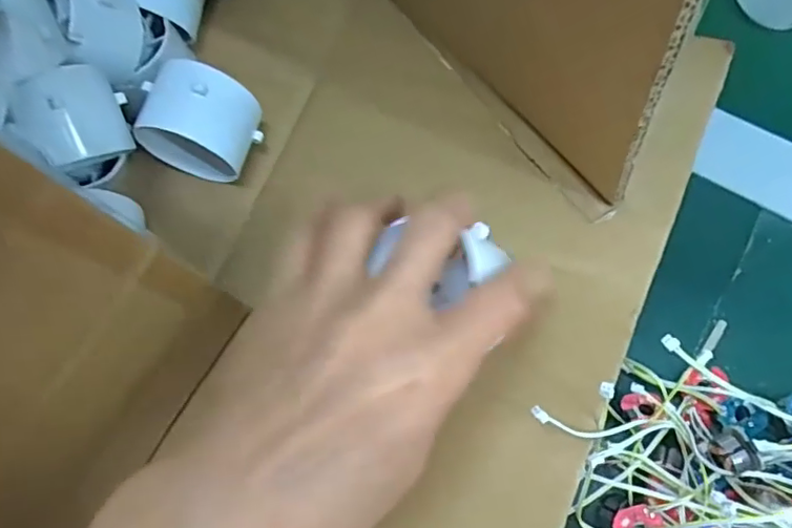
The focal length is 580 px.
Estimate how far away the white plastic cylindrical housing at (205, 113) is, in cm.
27.5
